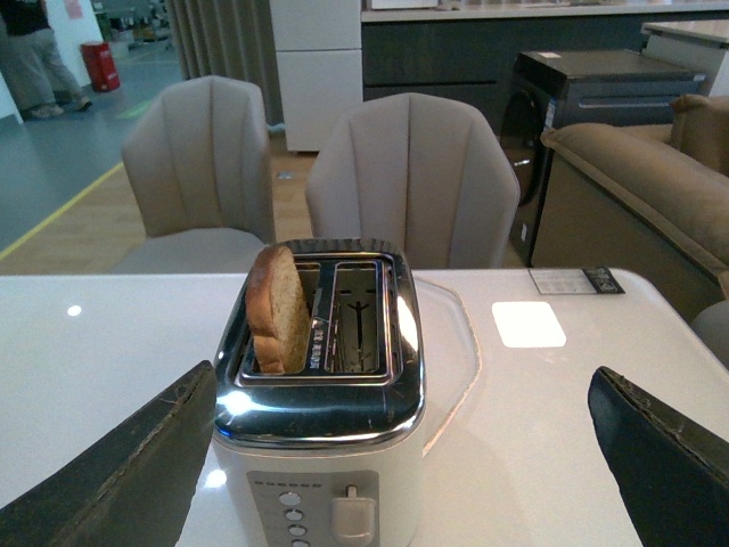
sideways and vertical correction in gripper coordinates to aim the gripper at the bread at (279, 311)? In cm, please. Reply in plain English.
To center the bread at (279, 311) on the tool axis, the gripper moves 7.2 centimeters left and 12.1 centimeters down.

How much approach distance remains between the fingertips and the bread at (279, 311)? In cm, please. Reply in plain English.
The axial distance from the jaws to the bread at (279, 311) is 20.5 centimeters.

